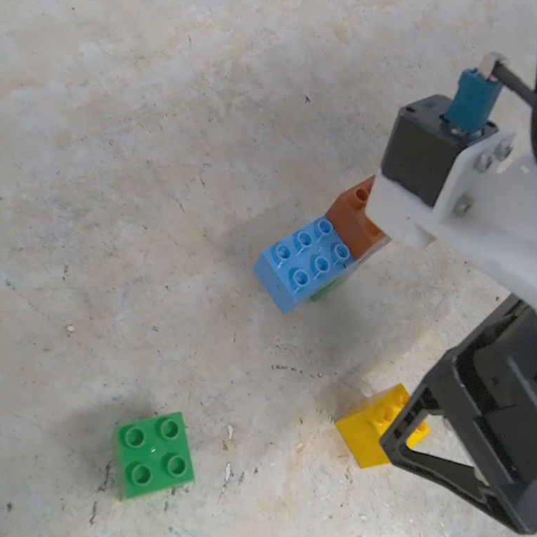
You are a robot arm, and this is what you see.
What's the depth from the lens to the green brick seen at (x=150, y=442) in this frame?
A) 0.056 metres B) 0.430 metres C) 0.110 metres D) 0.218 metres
D
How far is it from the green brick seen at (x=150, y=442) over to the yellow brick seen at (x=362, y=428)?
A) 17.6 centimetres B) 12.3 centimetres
B
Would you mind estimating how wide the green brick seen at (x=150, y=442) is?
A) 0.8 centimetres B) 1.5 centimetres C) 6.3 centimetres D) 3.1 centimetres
D
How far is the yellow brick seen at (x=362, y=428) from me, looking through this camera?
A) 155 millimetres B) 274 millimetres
B
